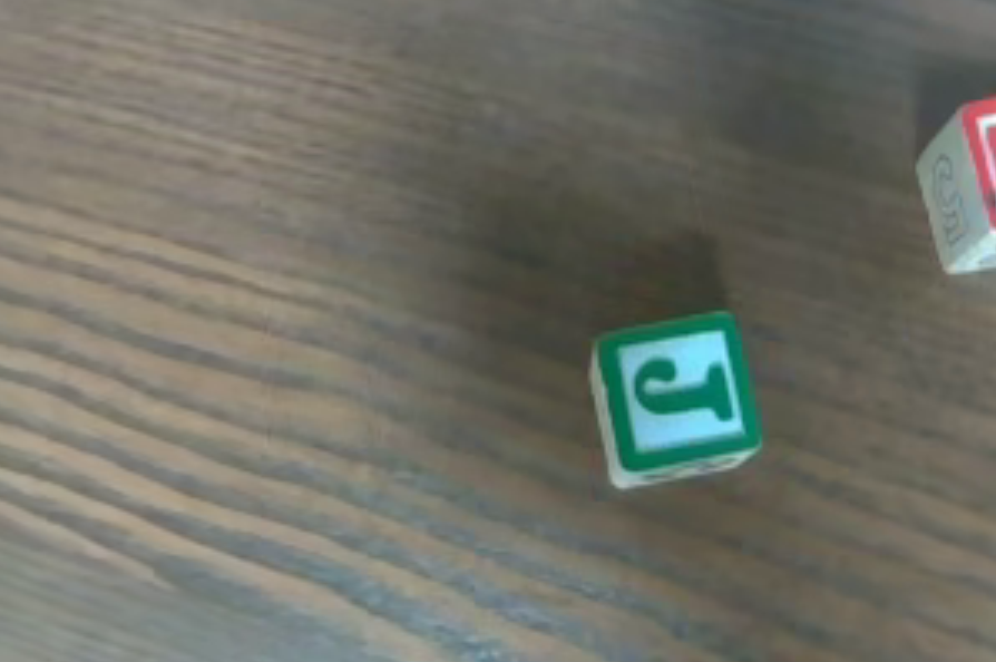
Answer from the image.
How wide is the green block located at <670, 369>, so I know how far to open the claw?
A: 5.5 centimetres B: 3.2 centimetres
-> B
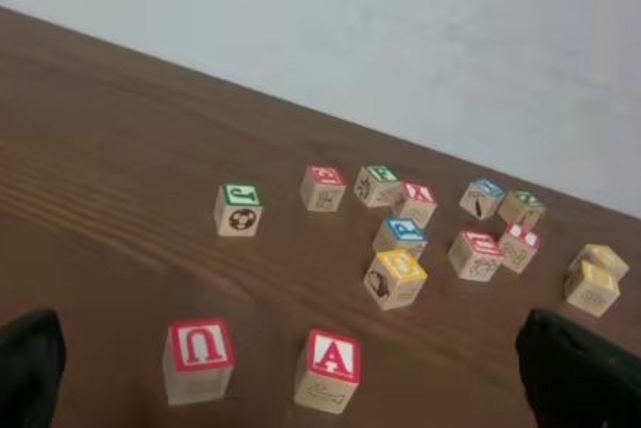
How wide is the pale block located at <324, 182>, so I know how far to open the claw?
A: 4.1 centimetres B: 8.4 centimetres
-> A
